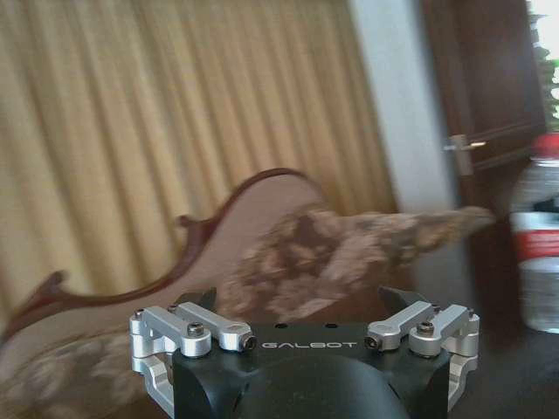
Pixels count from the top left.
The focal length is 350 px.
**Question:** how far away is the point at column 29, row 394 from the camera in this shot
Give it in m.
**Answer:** 1.08 m

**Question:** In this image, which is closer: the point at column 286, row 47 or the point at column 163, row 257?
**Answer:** the point at column 163, row 257

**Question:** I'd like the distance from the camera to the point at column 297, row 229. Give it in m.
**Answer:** 1.61 m

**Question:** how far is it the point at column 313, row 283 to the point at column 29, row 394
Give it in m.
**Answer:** 1.08 m

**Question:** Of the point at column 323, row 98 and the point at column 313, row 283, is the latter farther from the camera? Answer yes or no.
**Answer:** no

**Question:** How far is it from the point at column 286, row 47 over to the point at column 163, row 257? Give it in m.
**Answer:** 1.77 m

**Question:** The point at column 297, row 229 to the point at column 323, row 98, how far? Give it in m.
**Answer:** 1.51 m

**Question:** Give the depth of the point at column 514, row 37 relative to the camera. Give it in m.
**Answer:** 2.10 m

